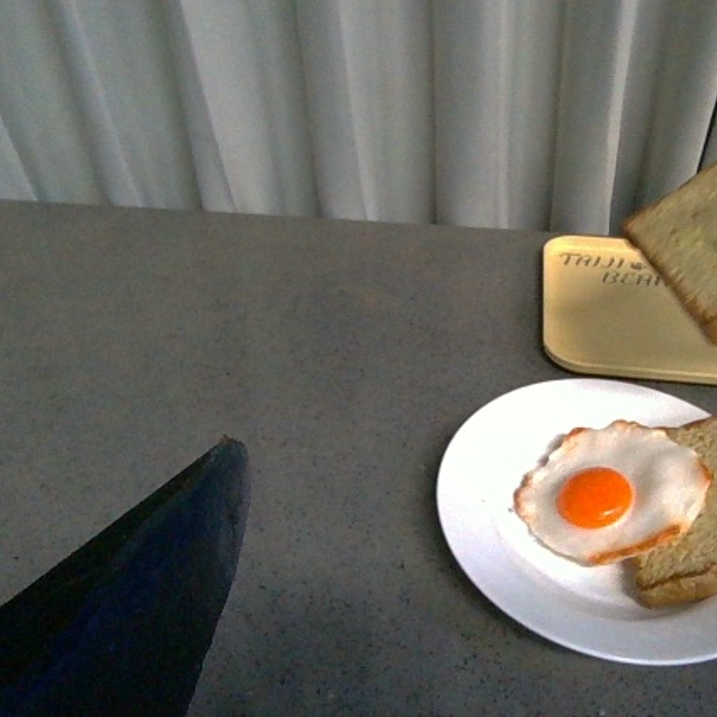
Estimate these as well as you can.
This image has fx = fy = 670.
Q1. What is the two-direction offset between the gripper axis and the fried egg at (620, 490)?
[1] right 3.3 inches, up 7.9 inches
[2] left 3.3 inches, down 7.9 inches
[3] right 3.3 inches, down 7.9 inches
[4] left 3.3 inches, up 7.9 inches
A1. 3

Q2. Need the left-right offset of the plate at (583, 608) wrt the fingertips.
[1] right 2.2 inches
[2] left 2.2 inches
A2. 1

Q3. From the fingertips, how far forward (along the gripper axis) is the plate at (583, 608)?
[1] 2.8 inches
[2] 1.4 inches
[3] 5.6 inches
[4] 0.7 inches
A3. 3

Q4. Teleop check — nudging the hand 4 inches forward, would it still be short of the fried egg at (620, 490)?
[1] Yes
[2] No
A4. 1

